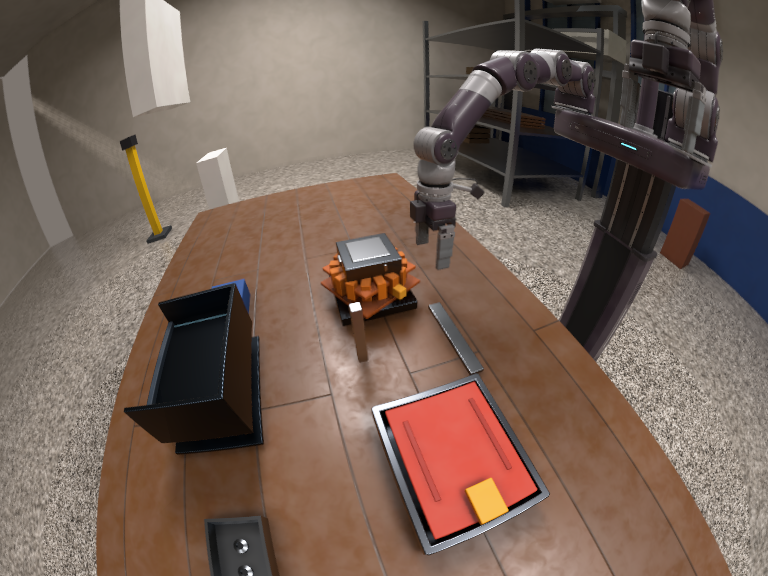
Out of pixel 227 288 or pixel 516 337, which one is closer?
pixel 227 288

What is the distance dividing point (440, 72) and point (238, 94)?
12.417 ft

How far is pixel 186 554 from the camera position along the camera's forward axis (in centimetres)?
22.9

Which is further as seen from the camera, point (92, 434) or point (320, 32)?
point (320, 32)

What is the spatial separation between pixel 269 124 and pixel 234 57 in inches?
57.56

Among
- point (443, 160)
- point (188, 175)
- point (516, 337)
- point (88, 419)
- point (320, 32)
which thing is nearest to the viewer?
point (443, 160)

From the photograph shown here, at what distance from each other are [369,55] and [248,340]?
5595 millimetres

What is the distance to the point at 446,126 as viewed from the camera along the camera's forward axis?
0.451m

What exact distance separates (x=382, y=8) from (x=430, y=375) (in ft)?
19.611

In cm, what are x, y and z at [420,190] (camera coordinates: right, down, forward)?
(6.7, -17.9, 51.8)

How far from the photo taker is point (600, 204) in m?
3.325

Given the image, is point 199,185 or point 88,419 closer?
point 88,419

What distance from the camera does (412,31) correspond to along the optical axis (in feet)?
13.050

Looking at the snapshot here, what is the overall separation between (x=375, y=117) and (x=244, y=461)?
5718mm

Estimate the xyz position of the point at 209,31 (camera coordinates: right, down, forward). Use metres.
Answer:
(-2.918, -4.290, 2.964)

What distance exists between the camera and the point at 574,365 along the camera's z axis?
1.570ft

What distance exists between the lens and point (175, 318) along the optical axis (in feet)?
1.534

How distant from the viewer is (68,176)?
3.172m

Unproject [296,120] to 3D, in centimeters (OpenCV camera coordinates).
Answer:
(-156.1, -298.9, 452.3)

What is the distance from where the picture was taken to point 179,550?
9.09 inches

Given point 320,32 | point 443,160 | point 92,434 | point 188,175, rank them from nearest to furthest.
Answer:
1. point 443,160
2. point 92,434
3. point 320,32
4. point 188,175

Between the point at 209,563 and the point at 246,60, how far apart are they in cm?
576.0

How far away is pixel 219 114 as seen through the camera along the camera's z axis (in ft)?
13.030
